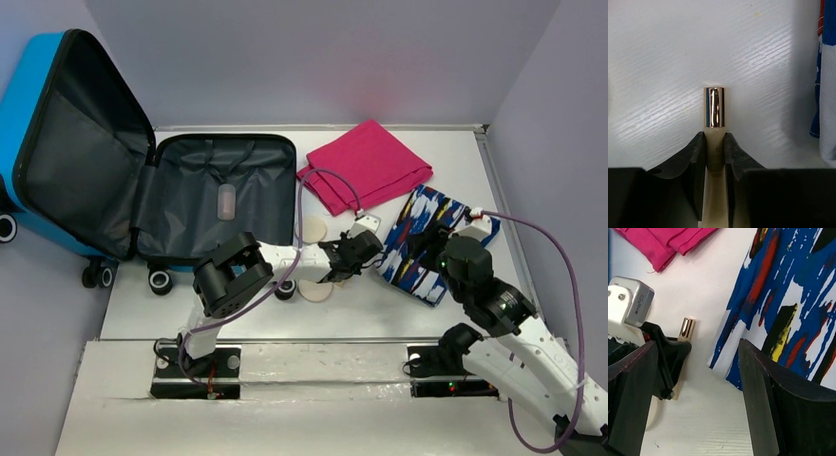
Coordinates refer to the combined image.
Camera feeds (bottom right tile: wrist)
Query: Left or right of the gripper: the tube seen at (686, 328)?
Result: left
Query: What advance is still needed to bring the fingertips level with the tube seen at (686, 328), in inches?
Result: 5.8
